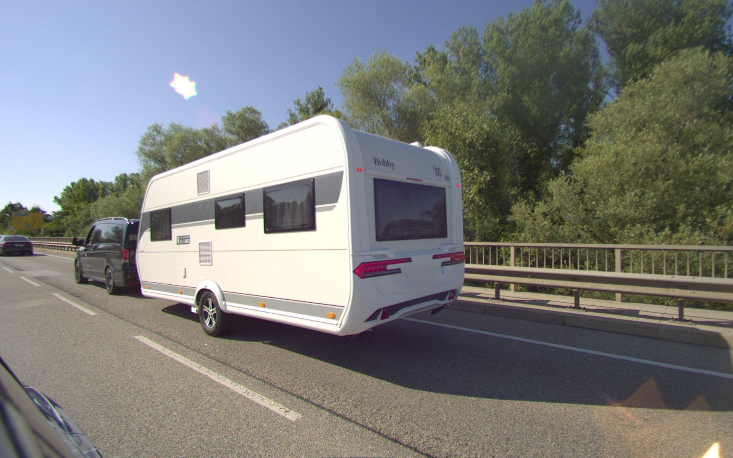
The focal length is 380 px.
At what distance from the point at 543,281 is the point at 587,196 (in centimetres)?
370

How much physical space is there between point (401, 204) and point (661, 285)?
4368mm

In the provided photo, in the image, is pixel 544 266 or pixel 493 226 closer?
pixel 493 226

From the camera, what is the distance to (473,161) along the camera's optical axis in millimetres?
4736

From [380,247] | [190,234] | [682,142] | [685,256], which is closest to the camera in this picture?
[380,247]

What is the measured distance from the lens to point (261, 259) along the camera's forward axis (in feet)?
15.0

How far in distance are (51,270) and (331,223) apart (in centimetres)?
1691

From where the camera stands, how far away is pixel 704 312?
5537 mm

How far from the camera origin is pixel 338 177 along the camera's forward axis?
12.2 feet

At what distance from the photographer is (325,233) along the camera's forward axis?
381cm

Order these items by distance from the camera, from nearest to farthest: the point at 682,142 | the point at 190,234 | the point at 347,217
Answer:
the point at 347,217 < the point at 190,234 < the point at 682,142

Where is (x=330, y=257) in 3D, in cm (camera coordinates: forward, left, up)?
(373, 29, -28)

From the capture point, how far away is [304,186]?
4.10 meters

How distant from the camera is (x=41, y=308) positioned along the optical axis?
752 cm

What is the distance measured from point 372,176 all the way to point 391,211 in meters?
0.36

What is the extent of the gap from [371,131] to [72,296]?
29.7 ft

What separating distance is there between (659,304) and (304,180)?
6.14 meters

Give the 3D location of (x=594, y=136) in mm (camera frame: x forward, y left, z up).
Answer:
(9745, -5993, 2263)

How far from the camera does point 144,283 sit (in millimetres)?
8617

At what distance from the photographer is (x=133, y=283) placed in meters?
8.32

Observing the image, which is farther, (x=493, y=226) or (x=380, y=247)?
(x=493, y=226)

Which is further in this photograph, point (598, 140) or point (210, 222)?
point (598, 140)

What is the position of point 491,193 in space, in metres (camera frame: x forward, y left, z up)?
(4.87, -1.67, 0.42)
